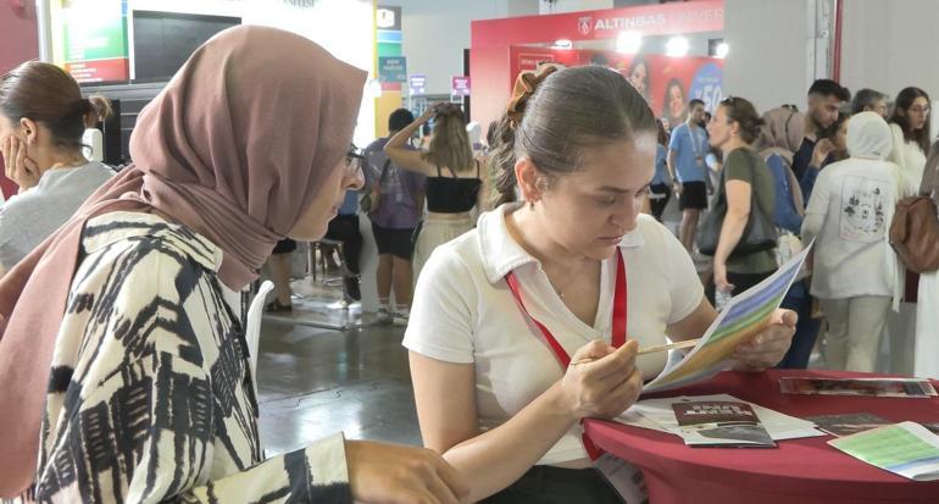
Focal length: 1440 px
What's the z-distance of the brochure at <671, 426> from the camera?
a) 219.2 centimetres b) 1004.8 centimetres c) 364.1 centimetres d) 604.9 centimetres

a

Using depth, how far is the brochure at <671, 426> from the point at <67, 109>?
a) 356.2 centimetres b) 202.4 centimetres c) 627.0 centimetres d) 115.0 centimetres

b

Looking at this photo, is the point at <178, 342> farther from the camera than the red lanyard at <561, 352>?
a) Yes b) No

b

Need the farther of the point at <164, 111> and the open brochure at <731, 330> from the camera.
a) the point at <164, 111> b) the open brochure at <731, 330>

b

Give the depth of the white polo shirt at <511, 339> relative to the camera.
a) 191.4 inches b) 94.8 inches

b

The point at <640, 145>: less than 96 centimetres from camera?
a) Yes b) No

b

